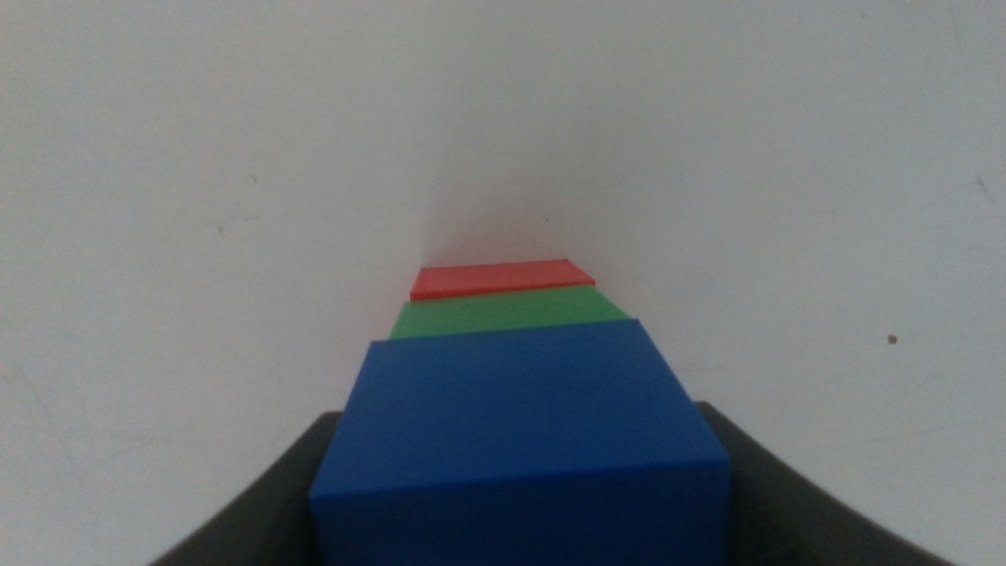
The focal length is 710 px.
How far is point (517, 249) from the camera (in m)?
0.239
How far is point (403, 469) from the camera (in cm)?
9.6
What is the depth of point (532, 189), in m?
0.236
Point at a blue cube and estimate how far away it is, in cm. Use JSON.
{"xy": [525, 453], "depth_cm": 10.0}
